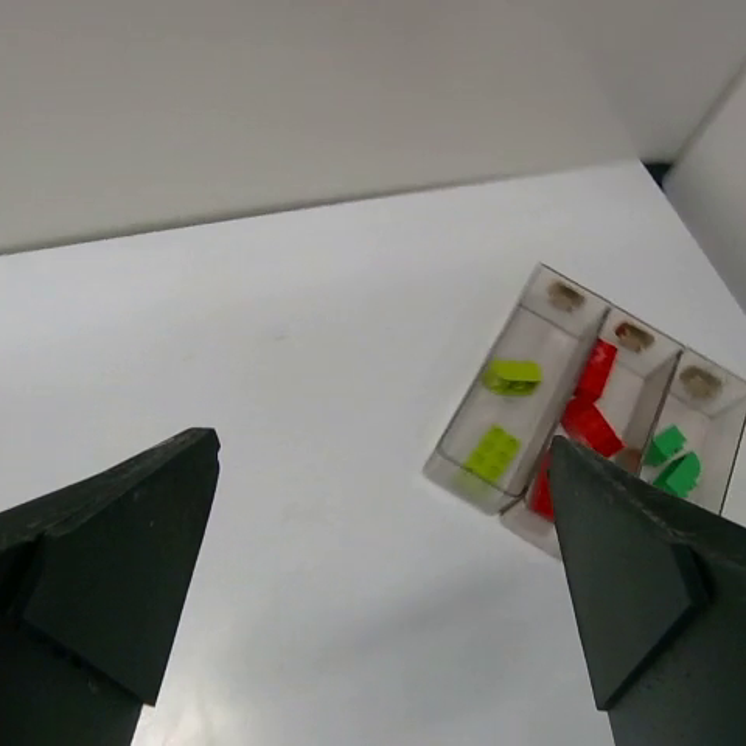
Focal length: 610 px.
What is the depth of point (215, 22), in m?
0.432
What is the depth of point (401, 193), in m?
0.677
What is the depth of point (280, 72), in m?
0.488
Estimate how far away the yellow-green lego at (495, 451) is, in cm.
56.2
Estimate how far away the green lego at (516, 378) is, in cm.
55.8
